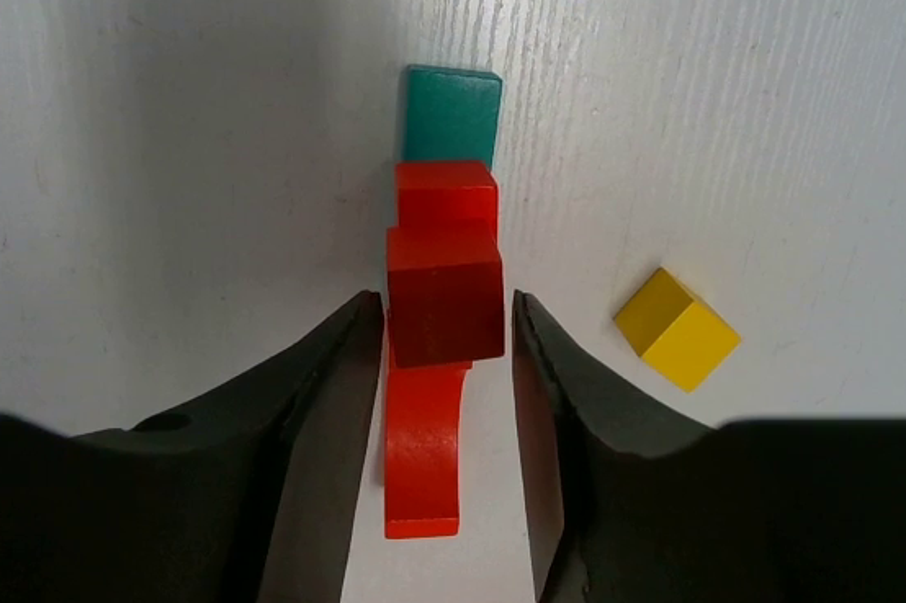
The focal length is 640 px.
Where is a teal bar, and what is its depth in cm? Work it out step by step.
Position in the image: (452, 116)
Edge pixels: (400, 112), (498, 119)
Span in pixels = sqrt((498 - 400)^2 + (119 - 112)^2) = 98 px
Physical span: about 2.7 cm
Distance = focal length * physical span / span in pixels = 640 * 2.7 / 98 = 17.6 cm
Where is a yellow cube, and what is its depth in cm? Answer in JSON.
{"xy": [677, 329], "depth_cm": 19.8}
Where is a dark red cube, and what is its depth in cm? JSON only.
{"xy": [444, 296], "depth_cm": 13.9}
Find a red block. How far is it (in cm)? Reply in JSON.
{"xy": [444, 195], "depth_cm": 15.7}
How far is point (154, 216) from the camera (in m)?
0.18
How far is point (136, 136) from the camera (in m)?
0.18
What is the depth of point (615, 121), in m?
0.20
